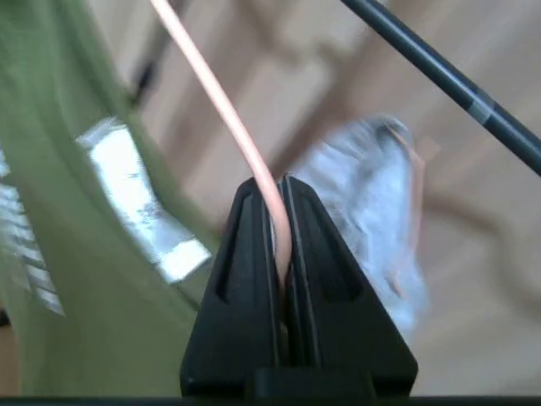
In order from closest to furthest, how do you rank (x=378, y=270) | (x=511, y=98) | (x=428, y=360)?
1. (x=378, y=270)
2. (x=511, y=98)
3. (x=428, y=360)

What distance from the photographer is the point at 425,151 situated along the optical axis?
22.55 inches

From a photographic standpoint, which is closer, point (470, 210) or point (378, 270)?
point (378, 270)

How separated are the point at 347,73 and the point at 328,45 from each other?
0.210 feet

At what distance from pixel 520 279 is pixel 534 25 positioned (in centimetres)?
35.7

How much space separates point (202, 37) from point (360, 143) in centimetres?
39.9

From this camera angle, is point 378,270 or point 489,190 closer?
point 378,270

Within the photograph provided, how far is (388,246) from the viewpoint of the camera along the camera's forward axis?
391mm

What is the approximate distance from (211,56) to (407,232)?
1.737 ft

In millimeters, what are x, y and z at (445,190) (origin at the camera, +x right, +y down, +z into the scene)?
(267, -19, 571)

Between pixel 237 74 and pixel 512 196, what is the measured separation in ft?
1.735

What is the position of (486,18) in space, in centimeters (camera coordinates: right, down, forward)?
(26.8, -22.9, 46.6)

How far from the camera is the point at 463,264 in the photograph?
599 mm

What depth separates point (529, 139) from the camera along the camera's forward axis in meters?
0.331

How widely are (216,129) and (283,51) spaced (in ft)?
0.830

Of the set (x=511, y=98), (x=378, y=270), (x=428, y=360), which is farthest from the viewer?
(x=428, y=360)

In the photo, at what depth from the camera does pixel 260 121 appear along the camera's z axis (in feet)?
2.100

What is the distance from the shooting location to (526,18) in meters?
0.450

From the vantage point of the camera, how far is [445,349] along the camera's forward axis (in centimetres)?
66.5

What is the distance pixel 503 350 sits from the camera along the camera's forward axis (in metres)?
0.599

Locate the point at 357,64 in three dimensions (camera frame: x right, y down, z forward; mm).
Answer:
(134, -211, 566)

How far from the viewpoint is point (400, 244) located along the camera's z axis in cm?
39.0

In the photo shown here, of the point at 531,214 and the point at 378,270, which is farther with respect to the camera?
the point at 531,214
